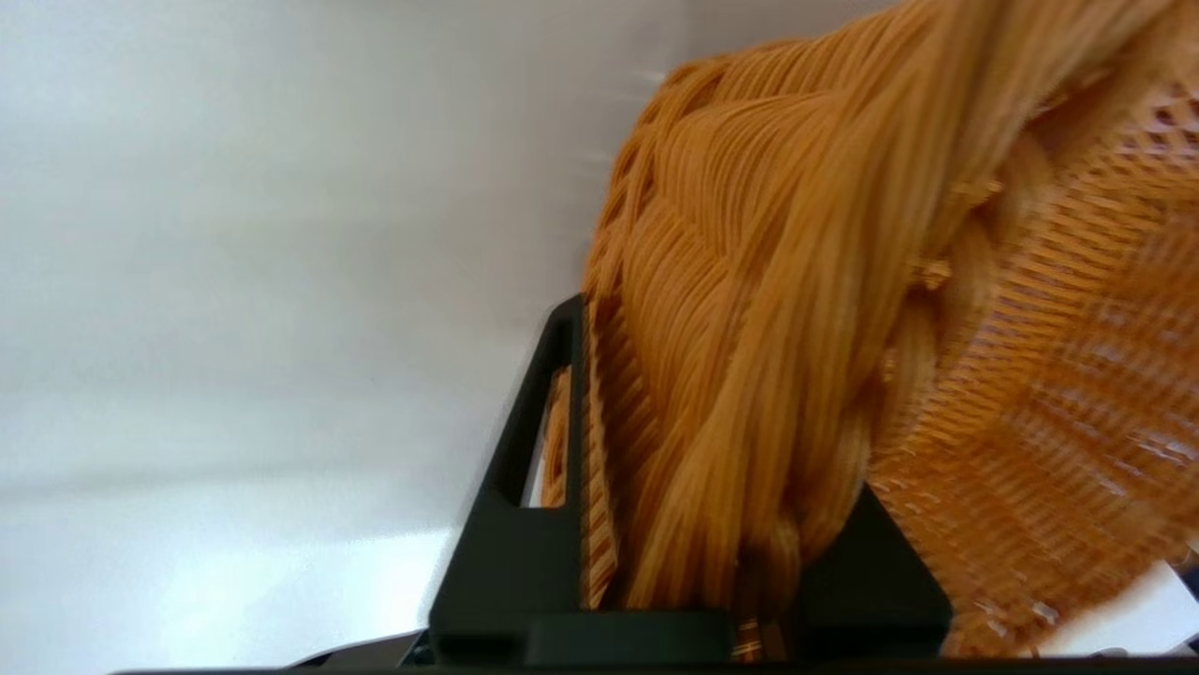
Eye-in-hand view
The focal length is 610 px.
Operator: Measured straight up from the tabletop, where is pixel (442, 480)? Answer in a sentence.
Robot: It's 0.0 centimeters up.
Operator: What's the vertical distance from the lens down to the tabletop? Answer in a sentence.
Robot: The camera is at 13.5 centimeters.
